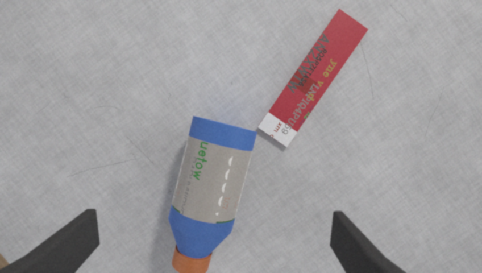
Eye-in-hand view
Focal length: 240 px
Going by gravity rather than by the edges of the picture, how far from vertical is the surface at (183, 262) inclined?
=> 73 deg.
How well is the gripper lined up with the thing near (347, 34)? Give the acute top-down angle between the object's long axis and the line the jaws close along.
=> 56 deg.
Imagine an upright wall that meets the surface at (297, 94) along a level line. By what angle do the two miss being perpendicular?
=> 0 deg.
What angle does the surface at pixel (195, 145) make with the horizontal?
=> 38 deg.
